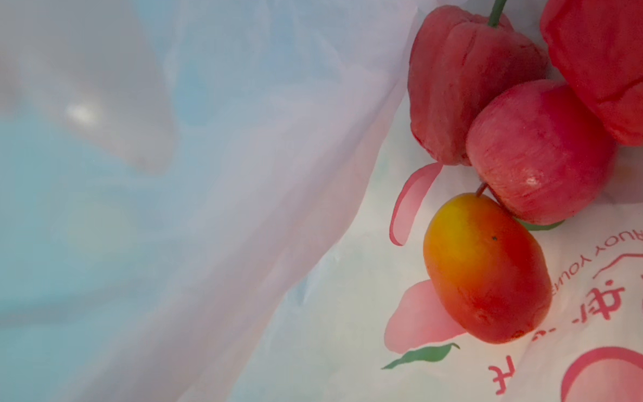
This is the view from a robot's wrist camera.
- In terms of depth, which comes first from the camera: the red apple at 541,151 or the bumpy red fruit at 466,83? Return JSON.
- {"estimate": "red apple"}
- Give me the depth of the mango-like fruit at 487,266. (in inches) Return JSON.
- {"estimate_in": 5.8}
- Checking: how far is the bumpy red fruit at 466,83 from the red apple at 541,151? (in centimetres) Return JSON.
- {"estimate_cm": 5.5}
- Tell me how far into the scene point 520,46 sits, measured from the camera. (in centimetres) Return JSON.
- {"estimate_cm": 16.4}
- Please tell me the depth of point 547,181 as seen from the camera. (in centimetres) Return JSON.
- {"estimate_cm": 13.4}
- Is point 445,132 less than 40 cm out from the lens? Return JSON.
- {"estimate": true}
